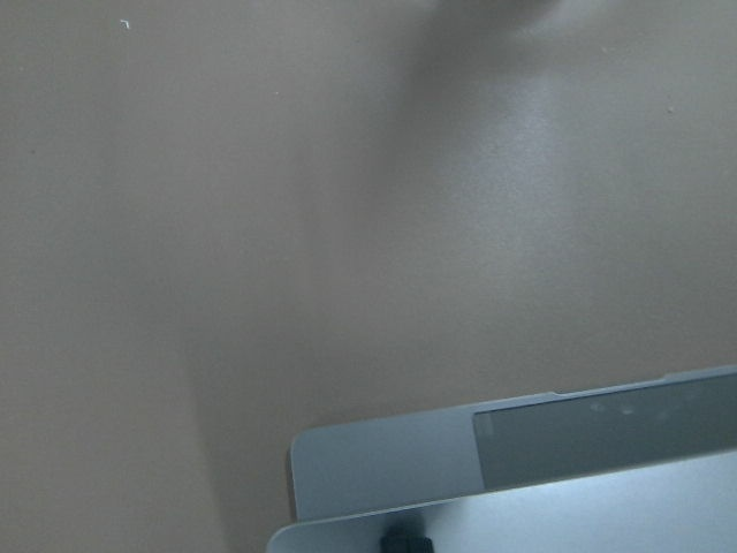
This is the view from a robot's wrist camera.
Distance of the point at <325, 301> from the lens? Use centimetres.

26.8

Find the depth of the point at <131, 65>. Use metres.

0.296

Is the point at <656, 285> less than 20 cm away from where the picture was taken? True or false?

false

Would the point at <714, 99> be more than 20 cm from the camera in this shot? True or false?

true

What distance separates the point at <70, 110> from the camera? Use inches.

11.4

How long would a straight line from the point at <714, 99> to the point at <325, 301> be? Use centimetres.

24.9

